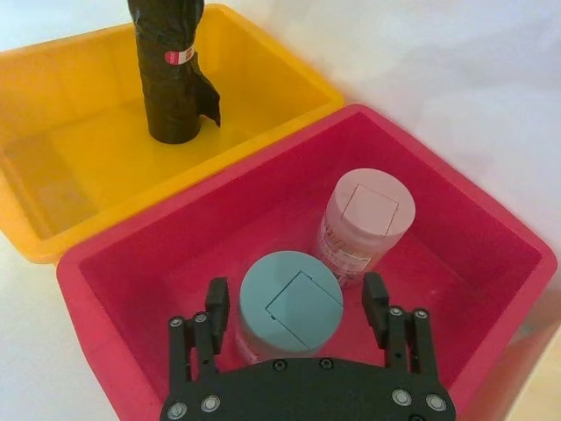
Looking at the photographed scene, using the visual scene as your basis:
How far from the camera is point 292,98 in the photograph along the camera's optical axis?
30.3 cm

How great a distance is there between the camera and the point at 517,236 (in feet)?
0.71

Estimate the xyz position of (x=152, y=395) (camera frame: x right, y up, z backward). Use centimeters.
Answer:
(-5.3, -7.6, -14.0)

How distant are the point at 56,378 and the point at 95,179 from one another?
0.470 ft

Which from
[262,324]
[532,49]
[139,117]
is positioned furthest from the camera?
[139,117]

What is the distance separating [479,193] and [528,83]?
73 mm

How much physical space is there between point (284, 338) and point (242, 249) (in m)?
0.12

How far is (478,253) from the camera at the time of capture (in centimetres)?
24.3

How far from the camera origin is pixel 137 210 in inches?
7.42

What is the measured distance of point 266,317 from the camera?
0.15 metres

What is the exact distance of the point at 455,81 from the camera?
0.723 feet

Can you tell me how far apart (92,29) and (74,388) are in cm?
34.5

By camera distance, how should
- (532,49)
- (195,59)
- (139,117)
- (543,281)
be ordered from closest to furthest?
(532,49), (543,281), (195,59), (139,117)

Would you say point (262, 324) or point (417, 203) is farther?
point (417, 203)

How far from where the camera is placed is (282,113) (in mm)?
320

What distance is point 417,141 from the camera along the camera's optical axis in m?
0.26

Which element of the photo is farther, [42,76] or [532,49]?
[42,76]

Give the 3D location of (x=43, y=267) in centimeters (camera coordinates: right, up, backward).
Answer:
(-16.2, -3.9, -23.2)

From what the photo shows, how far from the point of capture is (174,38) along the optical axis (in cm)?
22.4

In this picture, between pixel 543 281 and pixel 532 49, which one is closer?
pixel 532 49

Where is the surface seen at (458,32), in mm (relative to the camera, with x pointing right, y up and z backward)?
(107, 108, -205)

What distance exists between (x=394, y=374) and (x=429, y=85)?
199 millimetres

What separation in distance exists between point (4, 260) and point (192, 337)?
6.89 inches
